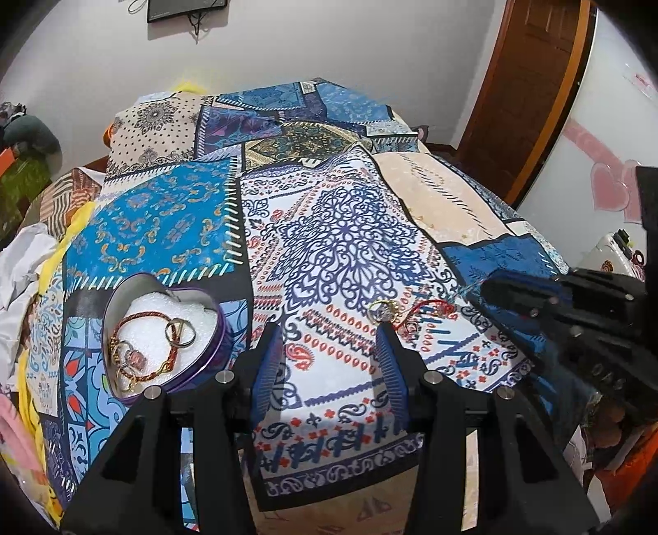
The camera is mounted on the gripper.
Operator: So how far away from us is the surface at column 329, row 161 in this picture? Use a full sentence.
Robot: The distance between the lens and the surface at column 329, row 161 is 30.5 centimeters.
Operator: So how far away from us is the surface at column 186, row 200 in this picture? Use a full sentence.
Robot: The distance between the lens and the surface at column 186, row 200 is 24.8 centimeters.
Operator: So how far away from us is the surface at column 529, row 143 in this picture? Use a full sentence.
Robot: The distance between the lens and the surface at column 529, row 143 is 114.6 centimeters.
Operator: So how far away from us is the surface at column 428, row 102 in this picture? Use a full sentence.
Robot: The distance between the lens and the surface at column 428, row 102 is 152.7 centimeters.
Operator: So how far away from us is the surface at column 443, row 185 in this picture? Use a full sentence.
Robot: The distance between the lens and the surface at column 443, row 185 is 32.4 centimeters.
Operator: So how far away from us is the surface at column 196, row 111 in this picture? Use a full sentence.
Robot: The distance between the lens and the surface at column 196, row 111 is 44.3 centimeters.
Operator: how far apart the surface at column 329, row 161 and the surface at column 529, row 143
Use a full sentence.
Robot: The surface at column 529, row 143 lies at a distance from the surface at column 329, row 161 of about 172.0 centimeters.
